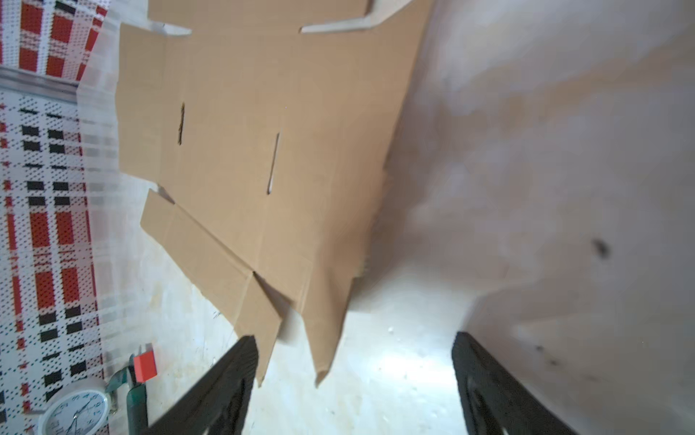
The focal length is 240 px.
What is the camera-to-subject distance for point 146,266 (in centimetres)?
32.4

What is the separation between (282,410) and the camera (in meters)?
0.172

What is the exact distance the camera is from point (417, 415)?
0.114 meters

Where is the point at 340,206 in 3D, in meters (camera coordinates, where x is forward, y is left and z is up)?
(0.131, 0.006, 0.003)

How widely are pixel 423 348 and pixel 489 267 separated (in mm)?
46

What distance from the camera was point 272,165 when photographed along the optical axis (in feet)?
0.525

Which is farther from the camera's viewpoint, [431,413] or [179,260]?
[179,260]

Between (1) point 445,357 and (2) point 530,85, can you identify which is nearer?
(2) point 530,85

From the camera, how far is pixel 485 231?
94mm

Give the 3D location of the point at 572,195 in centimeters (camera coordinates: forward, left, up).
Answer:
(7.9, -7.2, 0.5)

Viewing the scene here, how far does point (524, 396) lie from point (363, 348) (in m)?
0.076

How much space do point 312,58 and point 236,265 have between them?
5.83 inches

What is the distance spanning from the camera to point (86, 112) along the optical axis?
0.487 meters

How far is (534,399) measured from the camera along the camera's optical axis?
0.230ft

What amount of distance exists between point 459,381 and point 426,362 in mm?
18

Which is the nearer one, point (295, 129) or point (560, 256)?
point (560, 256)

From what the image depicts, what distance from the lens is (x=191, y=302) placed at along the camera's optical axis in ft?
0.814

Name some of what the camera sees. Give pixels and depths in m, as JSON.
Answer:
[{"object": "paper box", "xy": [244, 150], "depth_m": 0.177}]
